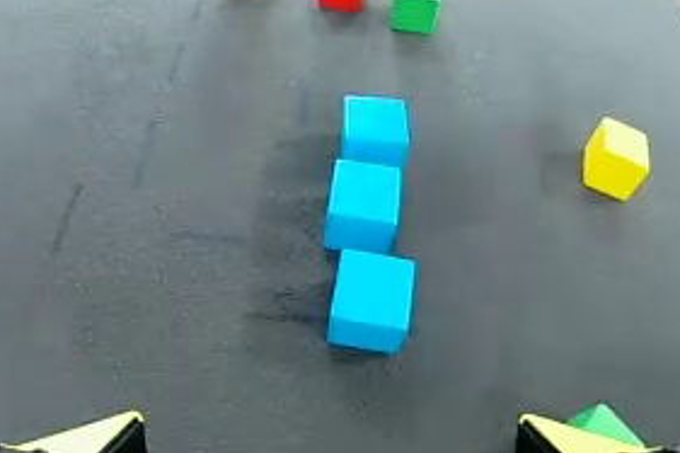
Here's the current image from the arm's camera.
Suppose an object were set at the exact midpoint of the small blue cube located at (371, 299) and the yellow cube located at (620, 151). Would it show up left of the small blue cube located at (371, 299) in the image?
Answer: no
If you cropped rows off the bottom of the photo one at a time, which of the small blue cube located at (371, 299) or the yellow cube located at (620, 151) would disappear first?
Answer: the small blue cube
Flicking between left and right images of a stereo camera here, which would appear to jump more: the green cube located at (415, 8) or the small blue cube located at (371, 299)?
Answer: the small blue cube
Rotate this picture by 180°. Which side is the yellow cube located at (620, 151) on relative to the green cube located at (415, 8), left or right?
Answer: left
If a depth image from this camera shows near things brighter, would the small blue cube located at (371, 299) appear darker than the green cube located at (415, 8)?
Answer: no
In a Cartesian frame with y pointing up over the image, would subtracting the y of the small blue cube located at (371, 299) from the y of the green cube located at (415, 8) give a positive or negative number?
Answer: positive
